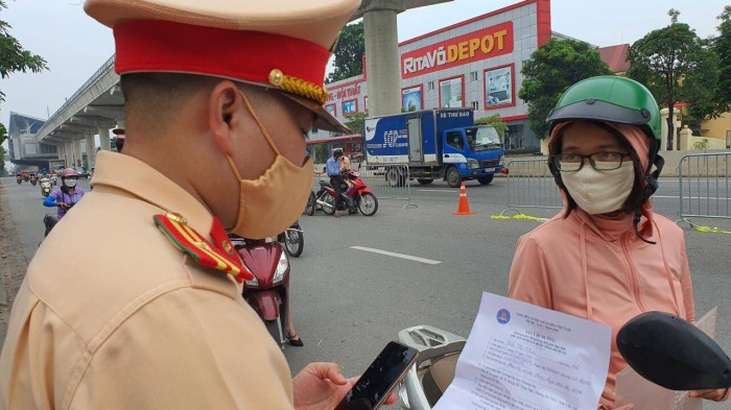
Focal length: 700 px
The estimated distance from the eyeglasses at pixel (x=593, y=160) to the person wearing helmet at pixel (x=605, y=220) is 12 cm.
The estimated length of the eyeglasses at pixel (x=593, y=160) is 14 cm.
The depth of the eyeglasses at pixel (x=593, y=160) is 133 cm.
